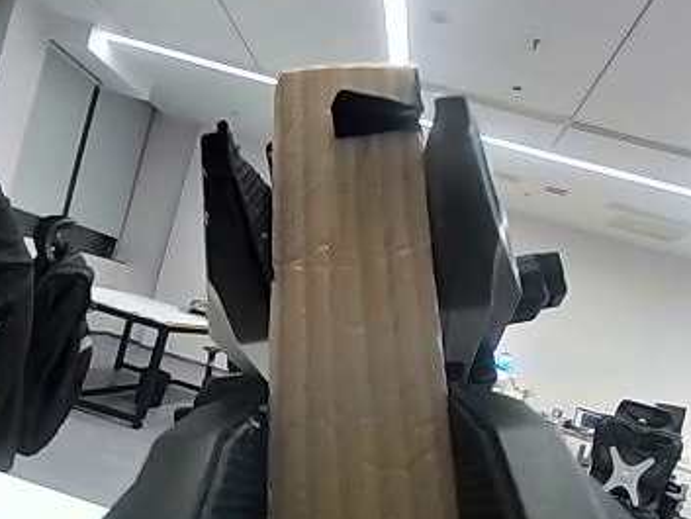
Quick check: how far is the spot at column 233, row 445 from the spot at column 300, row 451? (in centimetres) 1.3 centimetres.
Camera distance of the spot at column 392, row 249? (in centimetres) 10.5 centimetres.
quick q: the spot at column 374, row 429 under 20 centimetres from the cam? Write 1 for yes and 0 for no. 1
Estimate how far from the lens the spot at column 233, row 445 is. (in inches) 2.9 inches.
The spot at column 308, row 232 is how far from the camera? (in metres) 0.106 metres.
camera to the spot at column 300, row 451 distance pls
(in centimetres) 8.3 centimetres.
